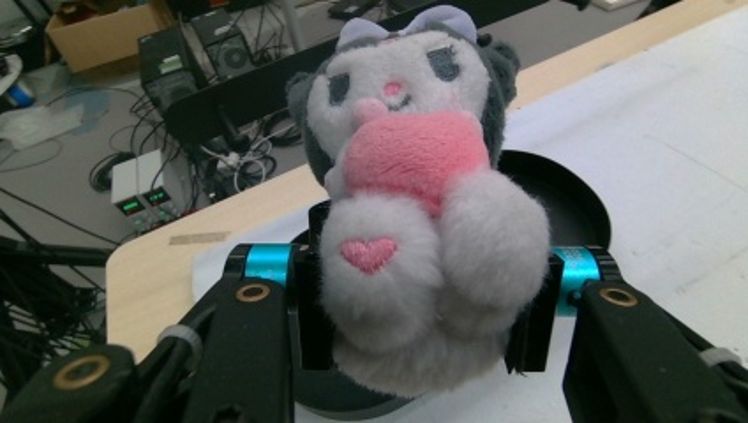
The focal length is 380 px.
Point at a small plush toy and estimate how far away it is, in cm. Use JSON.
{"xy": [434, 240], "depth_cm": 6.5}
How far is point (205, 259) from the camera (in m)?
0.37
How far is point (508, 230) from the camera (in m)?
0.06
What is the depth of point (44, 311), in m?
0.97
